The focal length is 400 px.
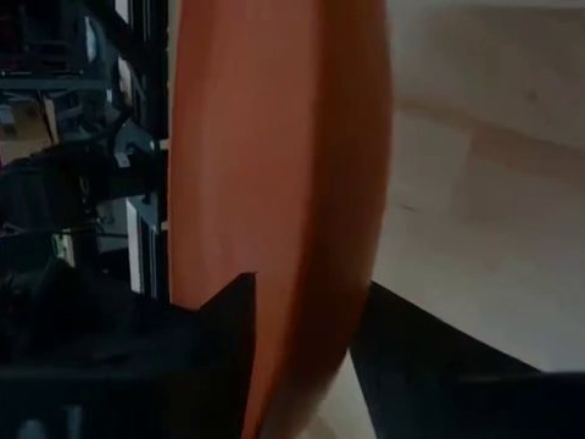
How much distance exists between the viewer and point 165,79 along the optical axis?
42.1 centimetres

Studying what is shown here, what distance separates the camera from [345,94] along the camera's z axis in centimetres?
6.8

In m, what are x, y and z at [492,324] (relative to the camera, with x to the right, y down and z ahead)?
(0.093, 0.049, 0.188)

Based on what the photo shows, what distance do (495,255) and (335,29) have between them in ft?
0.49

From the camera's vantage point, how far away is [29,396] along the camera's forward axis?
0.109ft

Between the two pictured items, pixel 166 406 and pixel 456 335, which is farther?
pixel 456 335

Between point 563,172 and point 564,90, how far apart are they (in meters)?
0.03

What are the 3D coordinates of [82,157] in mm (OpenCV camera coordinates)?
(-240, -70, 437)

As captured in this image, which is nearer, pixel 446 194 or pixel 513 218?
pixel 513 218

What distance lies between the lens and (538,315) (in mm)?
172

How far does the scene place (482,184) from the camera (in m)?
0.18

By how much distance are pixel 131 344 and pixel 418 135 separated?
0.17m

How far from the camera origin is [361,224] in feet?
0.24

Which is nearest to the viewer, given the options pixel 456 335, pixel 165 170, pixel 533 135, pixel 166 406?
pixel 166 406

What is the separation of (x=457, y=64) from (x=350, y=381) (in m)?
0.21

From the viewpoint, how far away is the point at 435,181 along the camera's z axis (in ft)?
0.66

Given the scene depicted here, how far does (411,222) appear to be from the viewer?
21.4 cm
